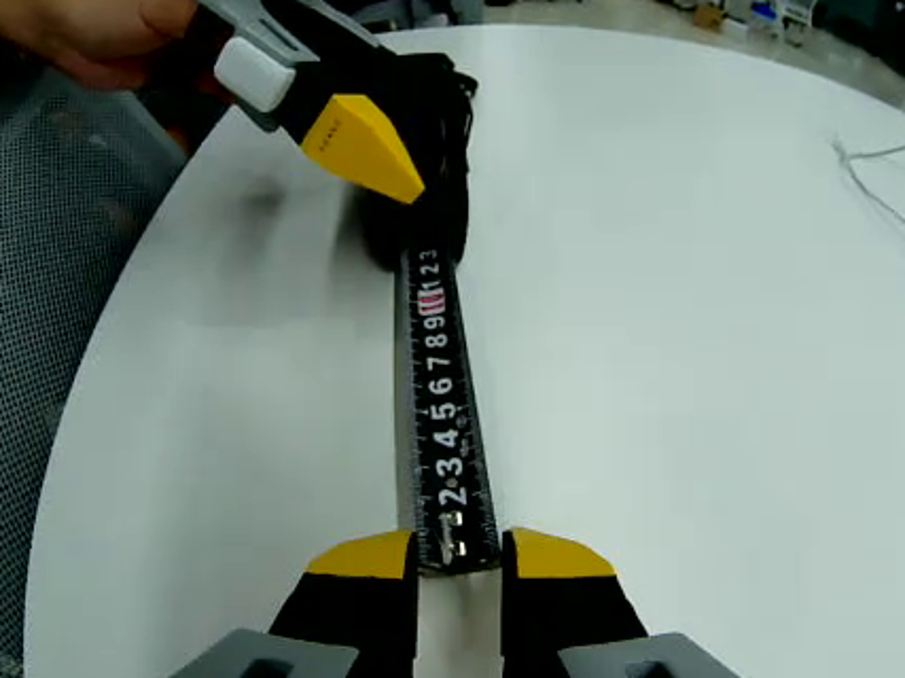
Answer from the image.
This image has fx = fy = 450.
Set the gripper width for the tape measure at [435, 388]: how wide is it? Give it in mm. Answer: 24 millimeters
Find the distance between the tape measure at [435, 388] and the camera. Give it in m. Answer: 0.142 meters
